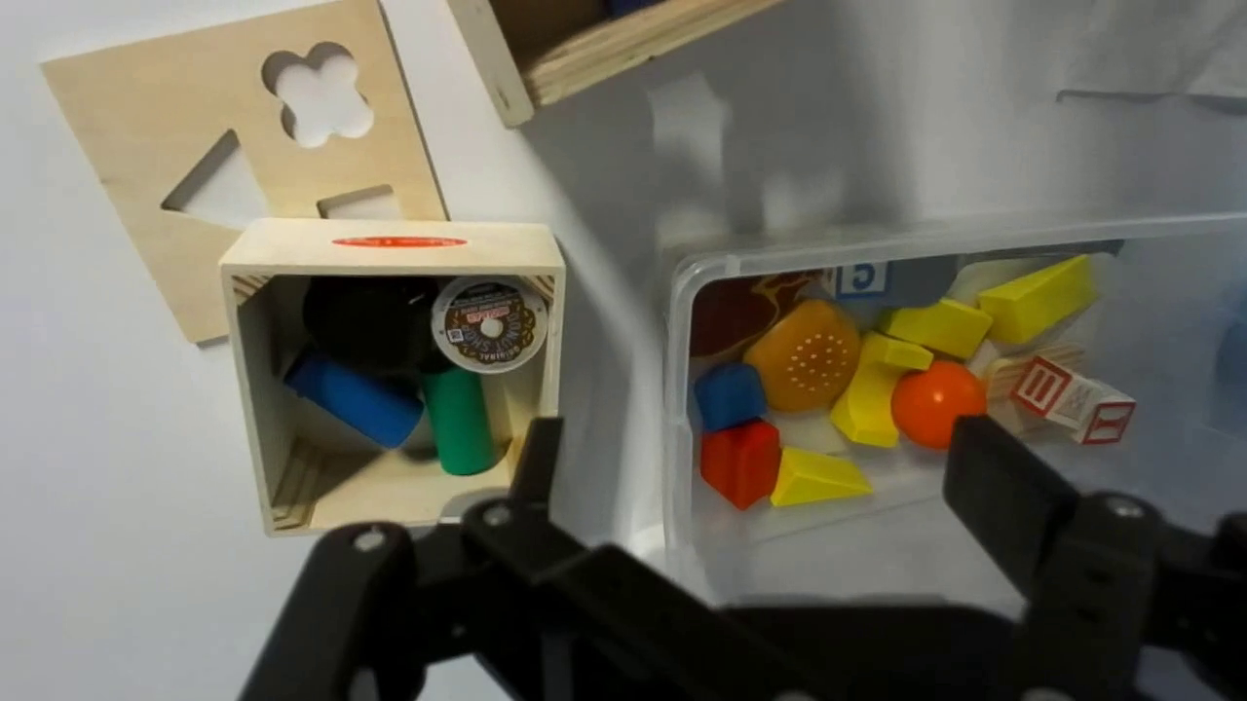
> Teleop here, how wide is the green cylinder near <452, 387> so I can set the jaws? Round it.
3 centimeters.
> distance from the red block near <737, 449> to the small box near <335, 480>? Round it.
21 centimeters.
